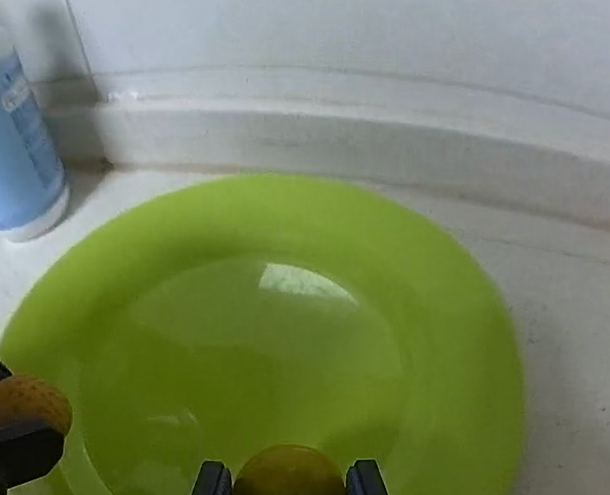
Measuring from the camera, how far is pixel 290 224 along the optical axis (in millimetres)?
246

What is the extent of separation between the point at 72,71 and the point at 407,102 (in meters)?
0.208

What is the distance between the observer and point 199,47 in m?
0.266

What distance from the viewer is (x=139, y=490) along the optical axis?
16.3 cm

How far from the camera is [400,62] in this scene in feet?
0.809

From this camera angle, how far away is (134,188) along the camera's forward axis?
0.994 ft

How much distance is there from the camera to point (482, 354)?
18.3cm

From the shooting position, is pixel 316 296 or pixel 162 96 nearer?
pixel 316 296

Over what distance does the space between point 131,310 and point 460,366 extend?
147 mm

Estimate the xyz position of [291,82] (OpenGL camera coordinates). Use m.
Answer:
(-0.007, 0.091, -0.269)

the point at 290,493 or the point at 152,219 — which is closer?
the point at 290,493

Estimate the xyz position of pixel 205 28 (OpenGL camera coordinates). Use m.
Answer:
(-0.052, 0.122, -0.257)

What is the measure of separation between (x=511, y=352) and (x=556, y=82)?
0.143m

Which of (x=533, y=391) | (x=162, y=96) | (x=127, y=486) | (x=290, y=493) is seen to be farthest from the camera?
(x=162, y=96)

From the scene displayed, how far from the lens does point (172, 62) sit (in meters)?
0.275

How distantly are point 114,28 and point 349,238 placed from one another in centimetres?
18.4

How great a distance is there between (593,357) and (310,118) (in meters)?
0.184

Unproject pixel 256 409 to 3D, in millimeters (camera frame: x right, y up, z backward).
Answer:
(-19, -62, -186)

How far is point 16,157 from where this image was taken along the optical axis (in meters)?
0.241

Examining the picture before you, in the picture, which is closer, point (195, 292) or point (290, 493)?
point (290, 493)

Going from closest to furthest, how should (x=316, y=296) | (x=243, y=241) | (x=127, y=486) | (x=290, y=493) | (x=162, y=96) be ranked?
(x=290, y=493)
(x=127, y=486)
(x=316, y=296)
(x=243, y=241)
(x=162, y=96)

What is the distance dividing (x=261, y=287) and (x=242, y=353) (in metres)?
0.035

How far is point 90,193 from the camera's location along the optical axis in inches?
11.98
